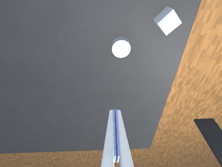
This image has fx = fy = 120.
How far forward is the cylinder at pixel (120, 47), measured from the fingertips along where the gripper points? In cm, please. Round it. Digits only.

25

left or right of the gripper, the block at pixel (167, 20)?

right

In the approach direction, what's the distance between the fingertips and the block at pixel (167, 20)? In cm, please. Round it. Digits only.

24

